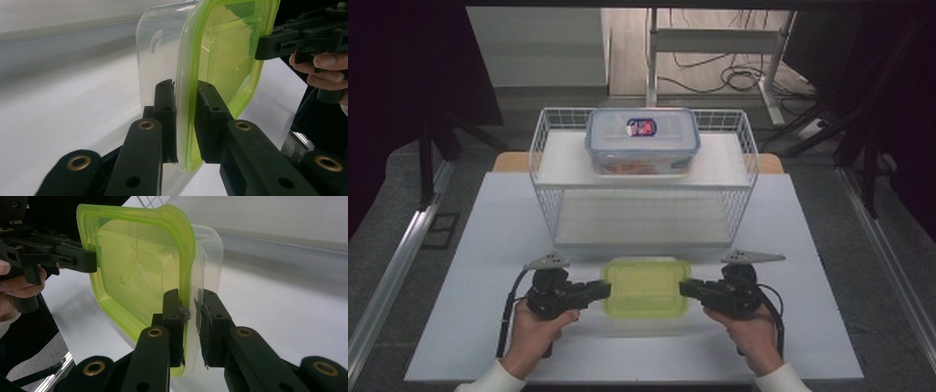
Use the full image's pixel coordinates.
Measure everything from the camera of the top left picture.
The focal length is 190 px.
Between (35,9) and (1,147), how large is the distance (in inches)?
5.44

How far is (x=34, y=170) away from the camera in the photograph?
5.24 inches

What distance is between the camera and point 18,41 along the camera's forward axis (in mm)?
174

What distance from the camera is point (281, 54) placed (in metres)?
0.194

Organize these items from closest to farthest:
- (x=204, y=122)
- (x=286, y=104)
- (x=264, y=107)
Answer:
1. (x=204, y=122)
2. (x=264, y=107)
3. (x=286, y=104)

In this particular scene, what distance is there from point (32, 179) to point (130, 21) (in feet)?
0.718

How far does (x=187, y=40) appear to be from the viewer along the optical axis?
0.092 metres

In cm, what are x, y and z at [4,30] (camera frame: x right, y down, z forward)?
(-14.6, -5.9, 16.3)

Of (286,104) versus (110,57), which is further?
(286,104)

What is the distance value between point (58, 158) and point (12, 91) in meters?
0.068

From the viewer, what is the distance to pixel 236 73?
7.86 inches

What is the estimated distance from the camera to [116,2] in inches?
10.28

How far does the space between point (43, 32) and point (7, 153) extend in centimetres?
11.8

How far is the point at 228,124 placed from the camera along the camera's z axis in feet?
0.251

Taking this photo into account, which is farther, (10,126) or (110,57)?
(110,57)

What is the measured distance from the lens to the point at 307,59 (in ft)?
0.727

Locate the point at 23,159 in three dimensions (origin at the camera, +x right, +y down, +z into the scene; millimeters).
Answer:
(-107, 44, 134)

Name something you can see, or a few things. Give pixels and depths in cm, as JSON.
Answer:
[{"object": "green lid", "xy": [224, 43], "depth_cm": 17.3}]
